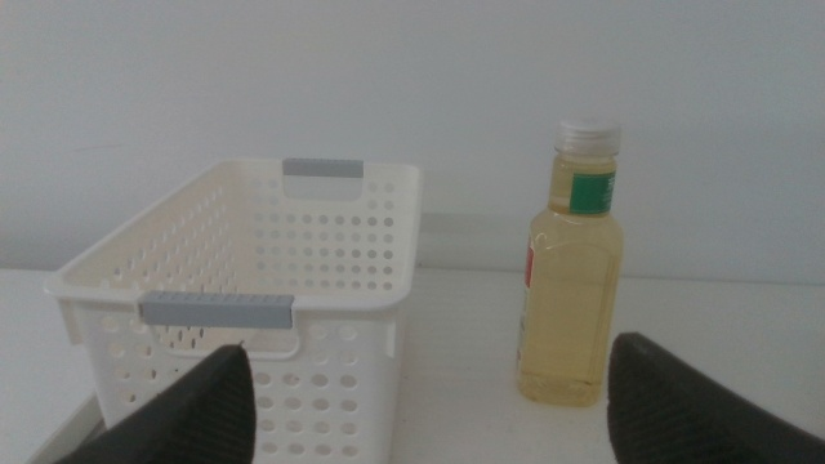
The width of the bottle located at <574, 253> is 5.9 cm.
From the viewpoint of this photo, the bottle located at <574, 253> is 37.8 cm away.
